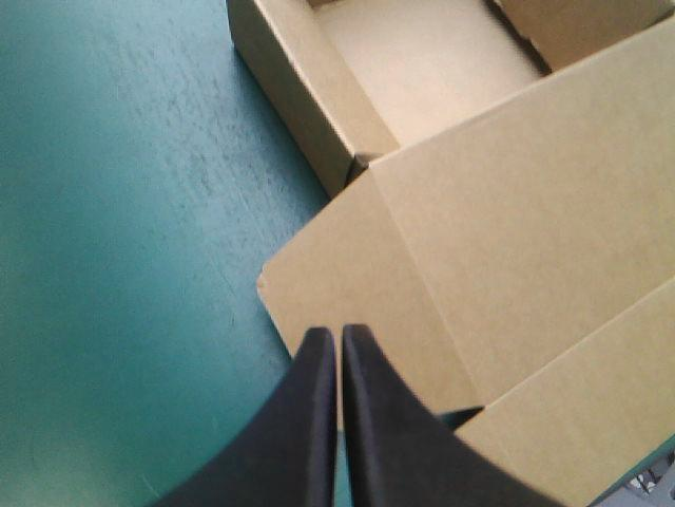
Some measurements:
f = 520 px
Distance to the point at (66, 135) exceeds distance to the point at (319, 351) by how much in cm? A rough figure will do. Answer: About 31 cm.
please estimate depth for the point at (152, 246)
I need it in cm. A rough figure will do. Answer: About 39 cm.
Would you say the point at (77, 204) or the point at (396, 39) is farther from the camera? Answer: The point at (396, 39).
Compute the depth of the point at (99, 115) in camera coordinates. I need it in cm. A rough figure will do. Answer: About 42 cm.
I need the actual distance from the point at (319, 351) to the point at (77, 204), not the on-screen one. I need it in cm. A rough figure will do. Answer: About 35 cm.
